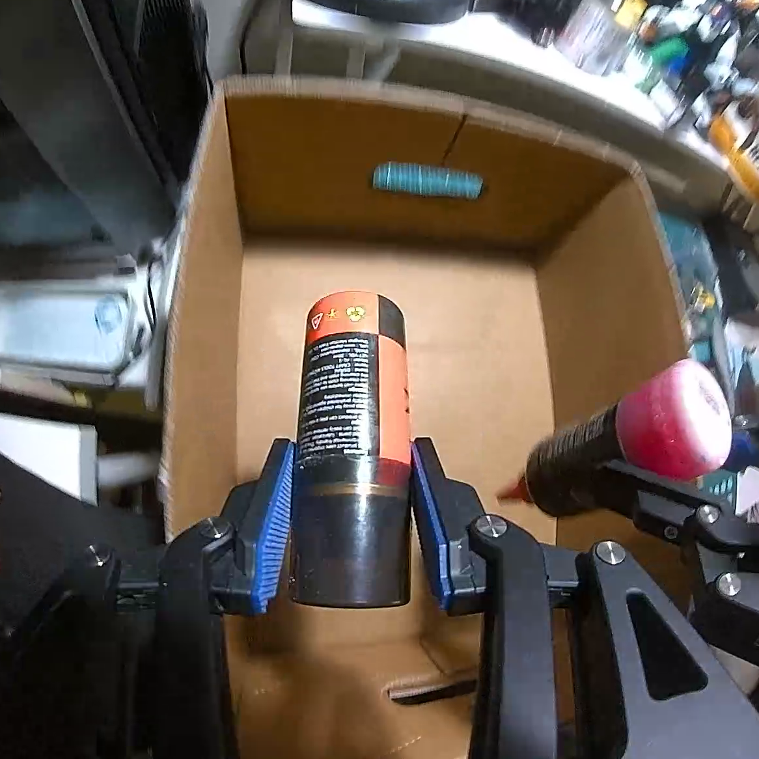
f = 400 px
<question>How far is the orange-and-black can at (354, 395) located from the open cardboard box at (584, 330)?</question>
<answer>around 9.8 inches</answer>
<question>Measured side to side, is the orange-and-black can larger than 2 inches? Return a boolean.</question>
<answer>false</answer>
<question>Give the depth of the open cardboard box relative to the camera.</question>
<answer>around 10.9 inches</answer>
